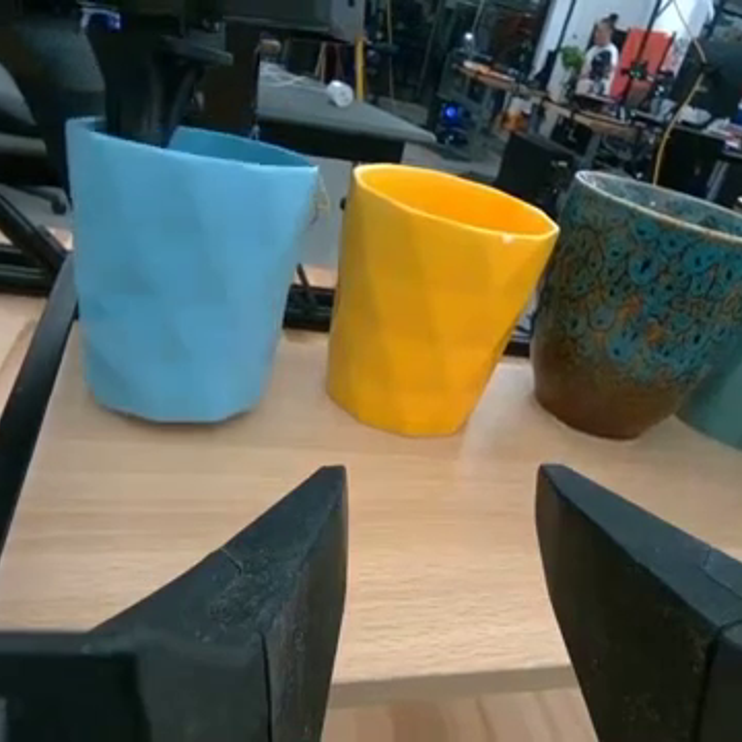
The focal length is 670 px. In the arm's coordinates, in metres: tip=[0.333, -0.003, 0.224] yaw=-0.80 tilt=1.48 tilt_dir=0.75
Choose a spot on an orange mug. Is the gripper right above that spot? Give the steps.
Orange mug: pixel (433, 299)
Going straight down, the gripper lands: below the picture
Error right in the picture ≈ 0.012 m
Error up in the picture ≈ 0.157 m
Picture right, in the arm's axes = (cos(yaw), sin(yaw)) = (cos(-0.80), sin(-0.80)) = (0.697, -0.717)
Picture up, in the arm's axes = (-sin(yaw), cos(yaw)) = (0.717, 0.697)
Move = error right × picture right + error up × picture up = 0.012 × (0.697, -0.717) + 0.157 × (0.717, 0.697) = (0.121, 0.101) m
Target = tip + move = (0.333, -0.003) + (0.121, 0.101) = (0.454, 0.098) m
Length of the move = √(0.121² + 0.101²) = 0.158 m
Lined up (within 0.02 m)? 0.158 ≥ 0.02, so no
